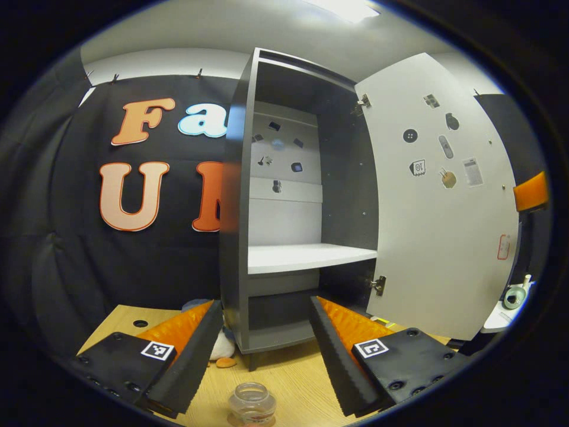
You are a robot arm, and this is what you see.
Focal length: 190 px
Q: What distance is there between the point at <127, 146> and the point at <178, 116>? Use inches. Reply in plain English.
A: That's roughly 10.8 inches.
Q: From this vantage point, how far off is the point at <220, 137>? Use inches. Reply in plain English.
A: Roughly 28.3 inches.
Q: Which of the point at <328, 155> and the point at <230, 92> is at the front, depth-wise? Reply in plain English.
A: The point at <328, 155> is nearer.
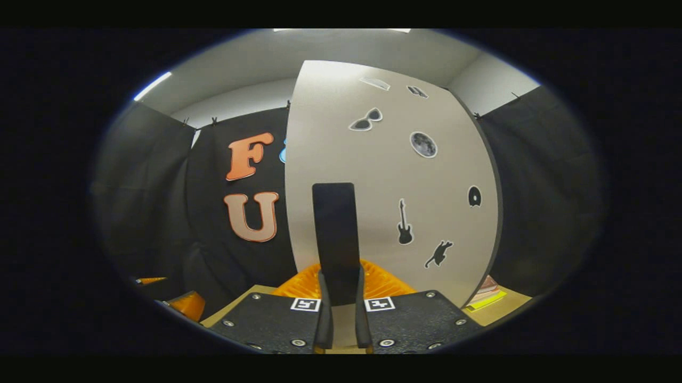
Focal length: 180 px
Q: What distance is there between the point at <319, 232> and the point at <325, 255>? Use inches. Reply in plain English.
A: That's roughly 0.8 inches.
Q: From this vantage point, how far off is the point at <319, 232>? Use inches. Reply in plain English.
A: Roughly 4.7 inches.
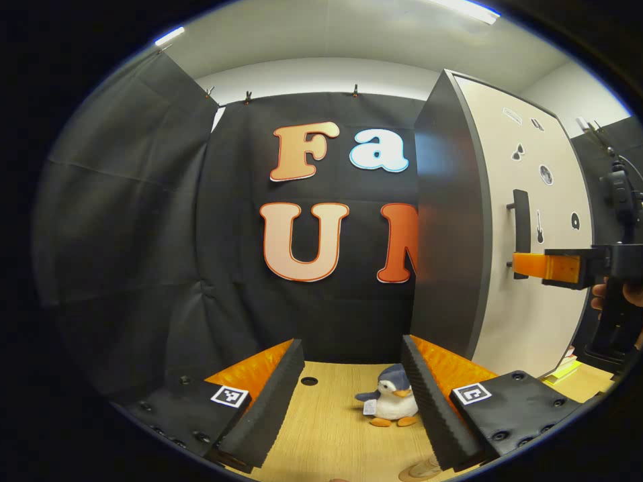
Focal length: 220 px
Q: What distance is there between the point at <411, 299> and the point at <250, 93>? Use inches. Reply in plain English.
A: That's roughly 52.8 inches.
Q: From this vantage point, how far off is the point at <395, 143>? Use inches. Reply in plain English.
A: Roughly 29.7 inches.
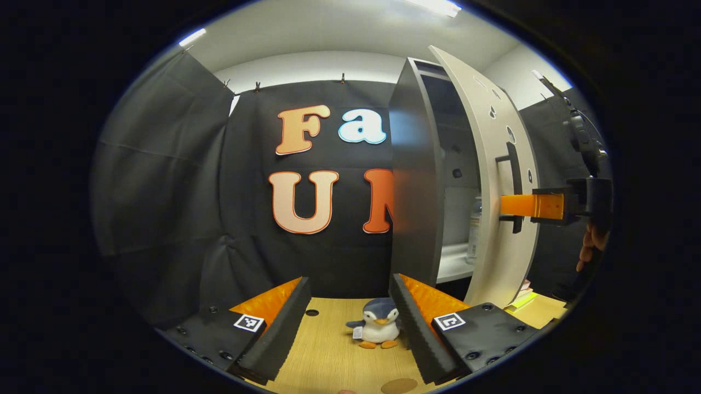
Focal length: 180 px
Q: What distance is there between the point at <412, 300> and the point at <419, 86>? Use inches. Reply in plain English.
A: That's roughly 17.8 inches.
Q: From this vantage point, how far off is the point at <257, 173>? Use inches. Reply in plain English.
A: Roughly 29.8 inches.
